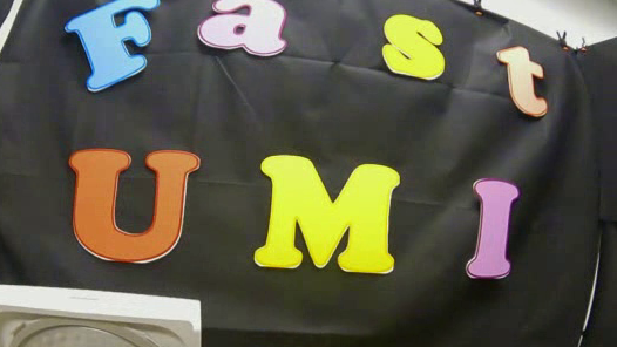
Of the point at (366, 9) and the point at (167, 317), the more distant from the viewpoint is the point at (366, 9).
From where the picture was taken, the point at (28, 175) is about 74.2cm away.
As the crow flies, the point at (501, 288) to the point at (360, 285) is 40.6cm.
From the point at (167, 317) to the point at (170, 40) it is 85.0cm.
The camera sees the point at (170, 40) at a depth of 88.4cm.
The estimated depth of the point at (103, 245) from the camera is 75.9cm.
